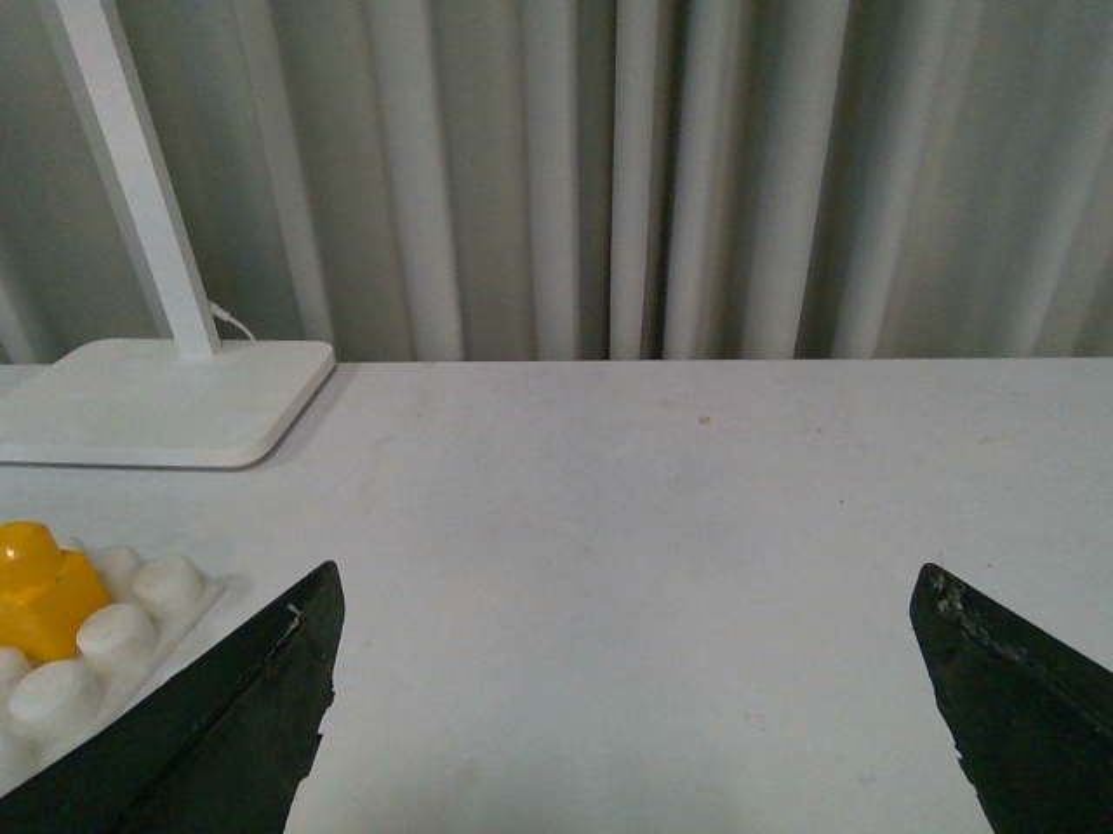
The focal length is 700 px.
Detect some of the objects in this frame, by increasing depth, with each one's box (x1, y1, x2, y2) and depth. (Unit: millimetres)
- white studded baseplate: [0, 537, 223, 796], 262 mm
- yellow toy brick: [0, 521, 111, 664], 287 mm
- white lamp stand: [0, 0, 336, 467], 498 mm

